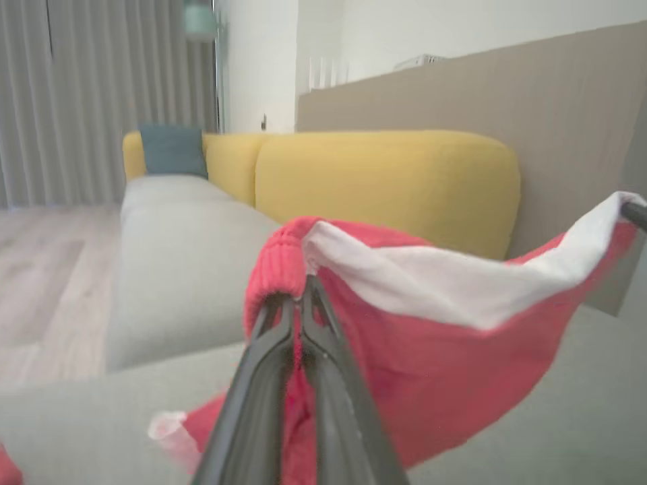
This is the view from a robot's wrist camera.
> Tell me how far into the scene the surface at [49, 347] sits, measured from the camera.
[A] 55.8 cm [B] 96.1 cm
B
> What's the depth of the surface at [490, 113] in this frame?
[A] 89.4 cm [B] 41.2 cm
A
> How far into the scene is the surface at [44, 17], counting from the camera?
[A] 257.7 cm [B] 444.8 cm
A
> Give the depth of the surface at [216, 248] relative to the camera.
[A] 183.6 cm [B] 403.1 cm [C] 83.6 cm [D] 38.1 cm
C
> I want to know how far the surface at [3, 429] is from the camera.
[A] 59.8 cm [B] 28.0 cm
B
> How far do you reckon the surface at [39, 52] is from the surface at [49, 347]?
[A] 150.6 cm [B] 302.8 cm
B
